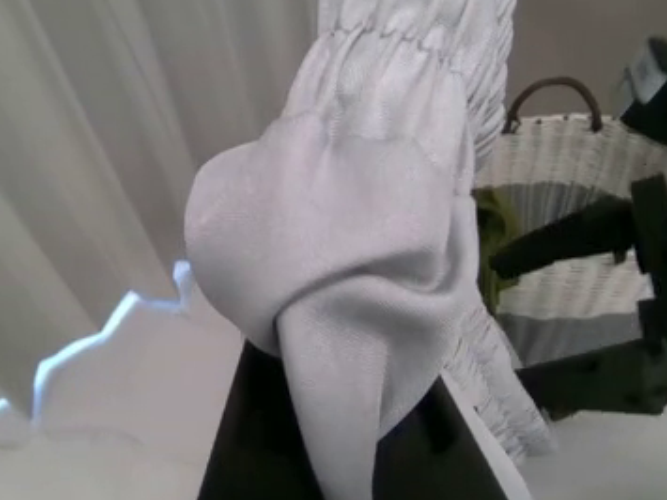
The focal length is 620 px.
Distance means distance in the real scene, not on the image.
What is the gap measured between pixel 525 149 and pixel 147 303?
927 millimetres

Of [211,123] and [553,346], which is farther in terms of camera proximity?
[211,123]

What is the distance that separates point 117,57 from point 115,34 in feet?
0.134

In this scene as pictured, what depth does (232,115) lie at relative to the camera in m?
1.413

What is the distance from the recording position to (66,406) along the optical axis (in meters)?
1.296

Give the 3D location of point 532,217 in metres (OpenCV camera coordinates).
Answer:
(0.366, -0.059, 1.187)

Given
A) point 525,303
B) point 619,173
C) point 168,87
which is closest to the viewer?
point 525,303

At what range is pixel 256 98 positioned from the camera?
4.763ft

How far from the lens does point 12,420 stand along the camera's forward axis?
127.2 cm

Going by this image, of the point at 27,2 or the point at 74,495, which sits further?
the point at 74,495

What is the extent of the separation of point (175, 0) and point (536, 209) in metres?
0.789

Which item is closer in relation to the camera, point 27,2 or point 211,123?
point 27,2

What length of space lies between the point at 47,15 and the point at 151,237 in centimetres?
51.6

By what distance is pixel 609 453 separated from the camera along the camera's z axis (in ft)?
3.648

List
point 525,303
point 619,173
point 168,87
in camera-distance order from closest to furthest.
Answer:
point 525,303 → point 619,173 → point 168,87

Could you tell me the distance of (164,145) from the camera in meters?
1.296

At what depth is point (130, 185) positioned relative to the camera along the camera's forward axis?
4.178 ft

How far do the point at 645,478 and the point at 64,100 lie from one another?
121.6cm

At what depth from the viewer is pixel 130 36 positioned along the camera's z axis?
1.130m

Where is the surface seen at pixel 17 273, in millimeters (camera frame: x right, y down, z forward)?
(-647, 48, 1191)

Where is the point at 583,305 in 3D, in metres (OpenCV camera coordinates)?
(0.352, 0.080, 0.907)

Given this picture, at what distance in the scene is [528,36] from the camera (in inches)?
62.09

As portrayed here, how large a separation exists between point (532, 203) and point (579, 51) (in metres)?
0.590
